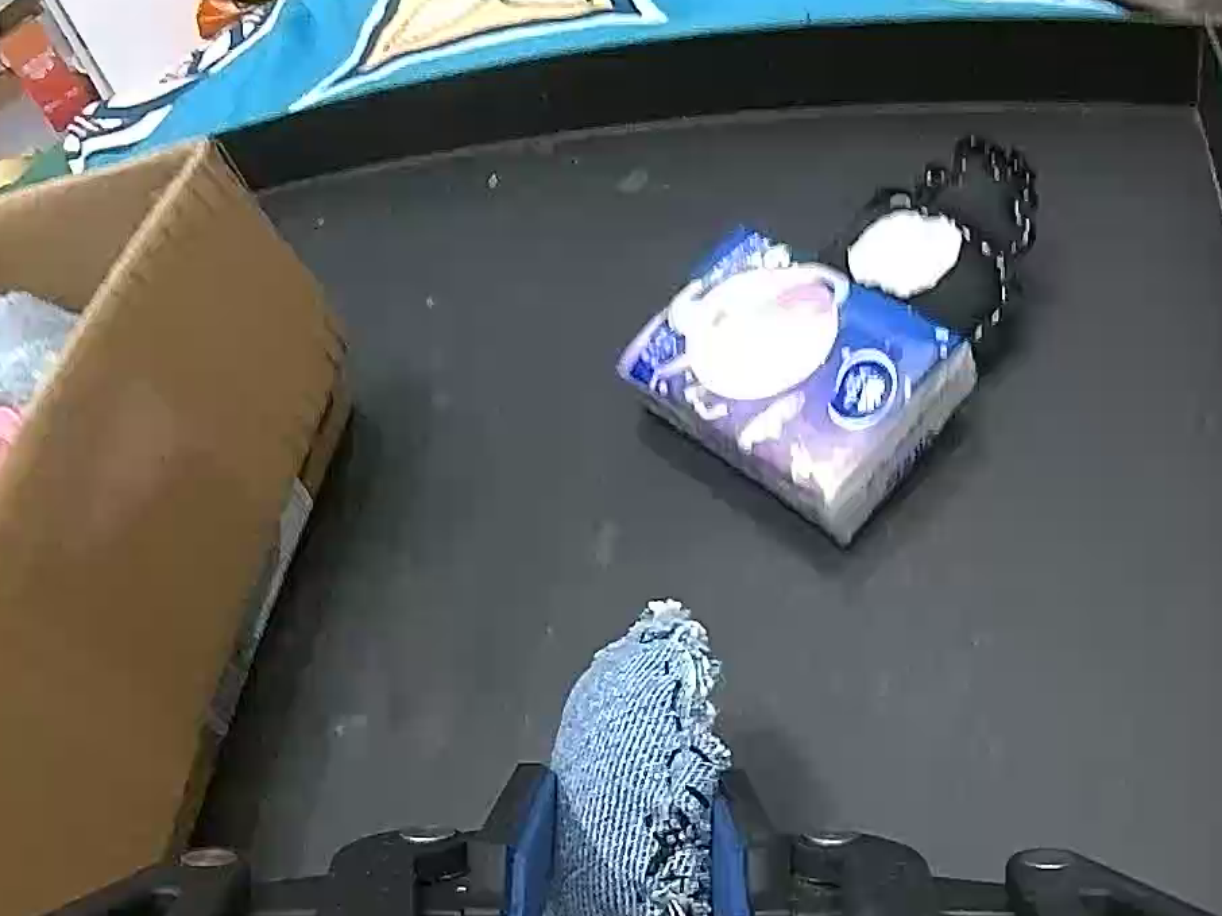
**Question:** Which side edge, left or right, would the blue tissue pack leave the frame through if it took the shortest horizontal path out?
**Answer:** right

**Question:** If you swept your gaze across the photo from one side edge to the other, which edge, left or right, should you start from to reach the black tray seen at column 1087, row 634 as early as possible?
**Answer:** right

